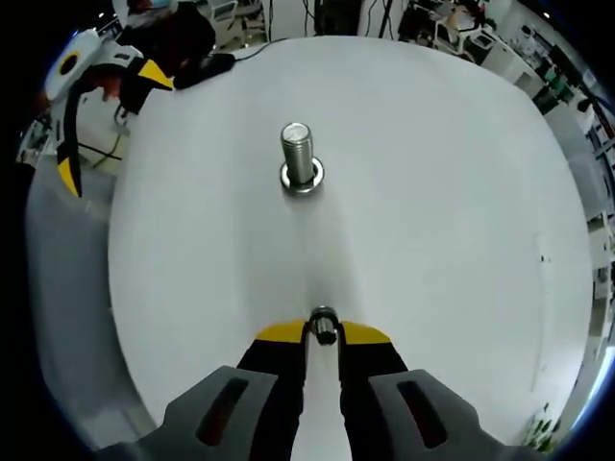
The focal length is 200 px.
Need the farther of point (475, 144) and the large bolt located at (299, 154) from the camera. Point (475, 144)
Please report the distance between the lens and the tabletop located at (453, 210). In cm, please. 17.0 centimeters
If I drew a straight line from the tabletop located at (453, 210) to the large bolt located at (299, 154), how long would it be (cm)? 15.8 centimeters
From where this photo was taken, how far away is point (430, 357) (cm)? 13.8 centimeters
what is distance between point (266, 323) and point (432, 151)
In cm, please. 23.8 centimeters
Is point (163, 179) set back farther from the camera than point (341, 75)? No
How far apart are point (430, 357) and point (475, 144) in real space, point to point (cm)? 26.5 centimeters
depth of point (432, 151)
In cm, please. 18.6 centimeters
